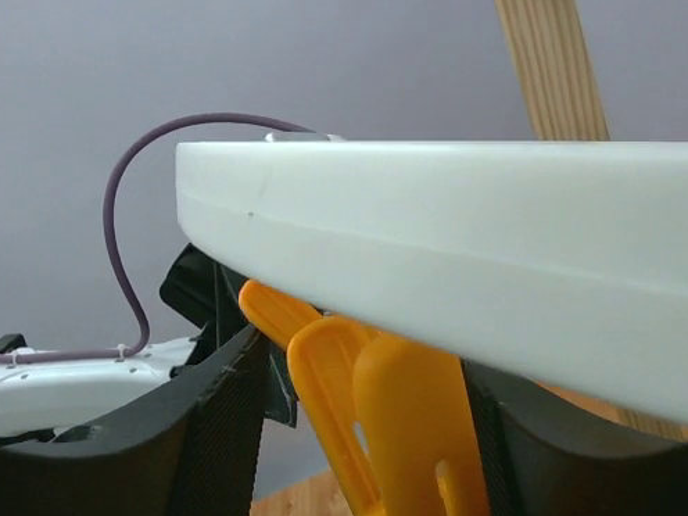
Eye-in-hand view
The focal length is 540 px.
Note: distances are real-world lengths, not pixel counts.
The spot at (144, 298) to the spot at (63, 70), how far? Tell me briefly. Straight line: 32.1 cm.
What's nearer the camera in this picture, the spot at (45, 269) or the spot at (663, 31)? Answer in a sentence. That would be the spot at (663, 31).
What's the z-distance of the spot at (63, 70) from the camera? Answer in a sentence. The spot at (63, 70) sits about 68.7 cm away.
